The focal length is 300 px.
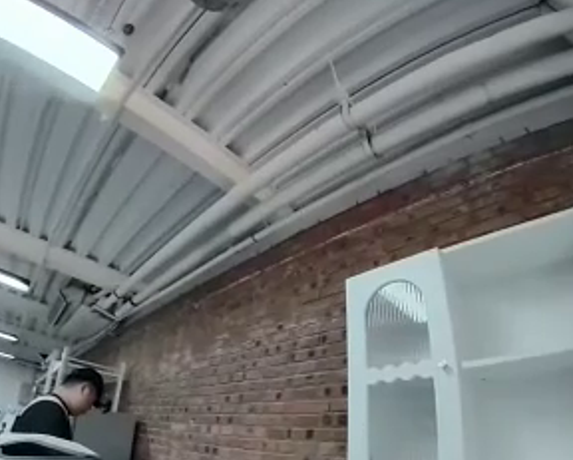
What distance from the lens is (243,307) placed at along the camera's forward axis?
1754mm

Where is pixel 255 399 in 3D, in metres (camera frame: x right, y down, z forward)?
(-0.155, 0.820, 1.307)

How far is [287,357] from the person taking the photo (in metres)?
1.33

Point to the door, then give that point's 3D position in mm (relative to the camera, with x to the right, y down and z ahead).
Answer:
(404, 387), at (303, 372, 645)

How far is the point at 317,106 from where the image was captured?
1.56m

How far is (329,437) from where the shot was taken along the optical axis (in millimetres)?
961

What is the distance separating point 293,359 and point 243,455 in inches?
21.60

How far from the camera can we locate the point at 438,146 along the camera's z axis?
1.22 m

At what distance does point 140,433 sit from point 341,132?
8.125 ft

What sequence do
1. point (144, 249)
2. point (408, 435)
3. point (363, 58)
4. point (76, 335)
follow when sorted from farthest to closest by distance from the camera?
point (76, 335) → point (144, 249) → point (363, 58) → point (408, 435)

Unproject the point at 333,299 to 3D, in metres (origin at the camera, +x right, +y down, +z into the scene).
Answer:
(0.214, 0.307, 1.333)

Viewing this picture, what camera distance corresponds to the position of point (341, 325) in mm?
1228

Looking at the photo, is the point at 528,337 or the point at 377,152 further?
the point at 377,152

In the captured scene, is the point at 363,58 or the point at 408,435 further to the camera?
the point at 363,58

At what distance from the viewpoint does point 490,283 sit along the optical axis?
84.6 centimetres

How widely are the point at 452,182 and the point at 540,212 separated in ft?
1.27

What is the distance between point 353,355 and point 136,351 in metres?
2.59

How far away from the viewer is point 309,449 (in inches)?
38.54
